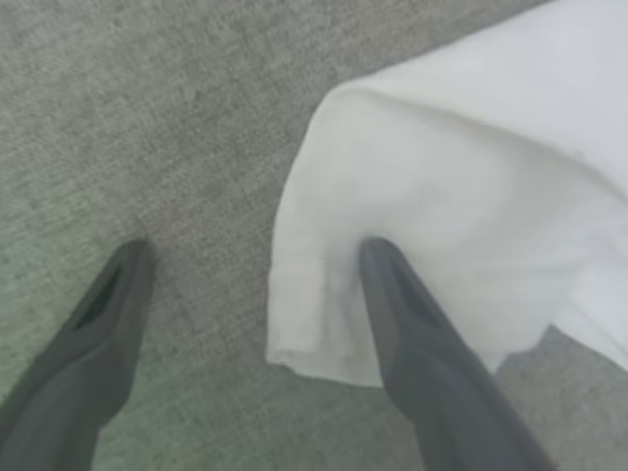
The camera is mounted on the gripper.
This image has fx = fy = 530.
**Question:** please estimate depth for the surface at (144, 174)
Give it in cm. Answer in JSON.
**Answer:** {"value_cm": 9.6}

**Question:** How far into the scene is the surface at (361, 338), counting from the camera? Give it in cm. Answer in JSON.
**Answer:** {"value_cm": 10.2}

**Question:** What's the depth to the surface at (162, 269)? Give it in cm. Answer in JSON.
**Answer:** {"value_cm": 9.7}

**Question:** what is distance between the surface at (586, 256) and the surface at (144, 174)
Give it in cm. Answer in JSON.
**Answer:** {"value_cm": 8.6}

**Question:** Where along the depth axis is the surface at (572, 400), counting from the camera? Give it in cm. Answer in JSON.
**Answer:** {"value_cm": 10.6}

